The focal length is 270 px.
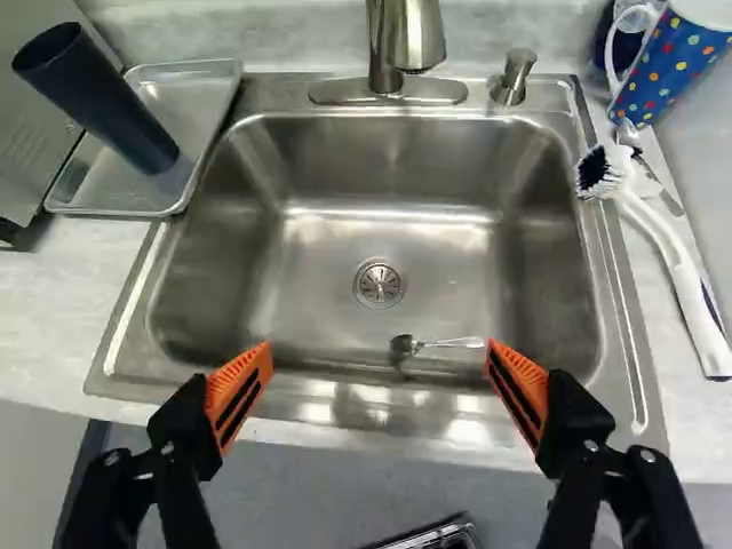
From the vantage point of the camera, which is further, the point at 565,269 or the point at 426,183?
the point at 426,183

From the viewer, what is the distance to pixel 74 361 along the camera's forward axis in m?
0.32

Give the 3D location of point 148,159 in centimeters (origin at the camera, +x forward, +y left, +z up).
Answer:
(39.6, 33.3, 18.3)

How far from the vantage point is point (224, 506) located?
979 millimetres

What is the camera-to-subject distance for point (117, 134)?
0.35 m

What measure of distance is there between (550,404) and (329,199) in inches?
22.46

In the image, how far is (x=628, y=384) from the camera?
276 millimetres

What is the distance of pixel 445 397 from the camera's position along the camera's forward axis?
0.932 feet

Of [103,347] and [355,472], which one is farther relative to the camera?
[355,472]

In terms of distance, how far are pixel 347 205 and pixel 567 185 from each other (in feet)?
1.32

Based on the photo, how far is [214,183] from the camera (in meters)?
0.43

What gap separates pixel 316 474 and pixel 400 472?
0.31m

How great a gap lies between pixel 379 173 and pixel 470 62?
0.776 feet

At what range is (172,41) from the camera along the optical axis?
1.533ft

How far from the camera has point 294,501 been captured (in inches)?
38.46

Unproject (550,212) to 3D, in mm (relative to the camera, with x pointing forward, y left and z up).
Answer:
(406, -260, 108)

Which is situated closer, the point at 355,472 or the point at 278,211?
the point at 278,211

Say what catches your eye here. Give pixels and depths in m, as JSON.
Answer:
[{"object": "shallow tray", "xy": [190, 112], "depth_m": 0.466}, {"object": "cup", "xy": [101, 103], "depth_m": 0.315}, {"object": "sink", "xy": [316, 257], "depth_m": 0.589}]
